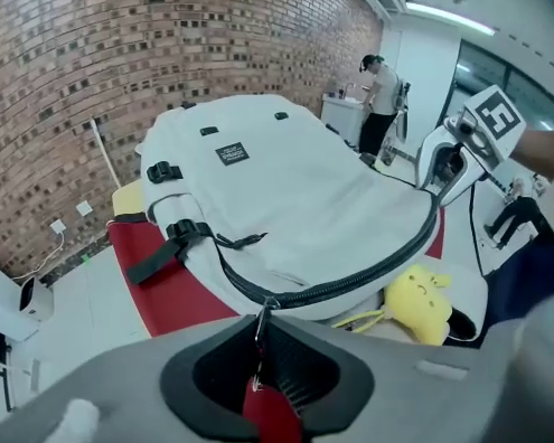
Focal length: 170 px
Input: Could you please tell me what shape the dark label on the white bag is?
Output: Rectangular
Input: distance camera the person near (379, 97)
Use a full sentence.
Output: Looking through the camera, the person near (379, 97) is about 1.687 m away.
Input: Camera-to-point at (160, 224) range? Use a full sentence.
Output: The image puts the point at (160, 224) at a depth of 0.191 m.
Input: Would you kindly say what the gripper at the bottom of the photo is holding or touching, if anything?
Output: A red zipper pull tag
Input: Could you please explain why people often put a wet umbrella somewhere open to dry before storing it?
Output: Letting it dry first helps prevent mould, rust and musty smells.
Input: What is the distance between the camera and the point at (179, 166)? Tell me briefly.
Output: The point at (179, 166) is at a depth of 0.219 m.
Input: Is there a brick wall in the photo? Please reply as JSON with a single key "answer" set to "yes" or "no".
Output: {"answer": "yes"}
